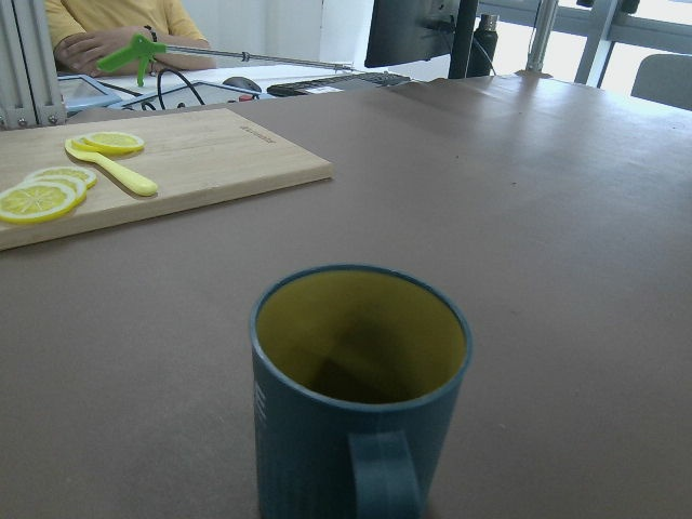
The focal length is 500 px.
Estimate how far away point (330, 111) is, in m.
0.79
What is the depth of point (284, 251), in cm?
41.5
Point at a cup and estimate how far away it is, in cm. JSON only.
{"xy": [361, 350], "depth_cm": 23.4}
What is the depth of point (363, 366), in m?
0.24
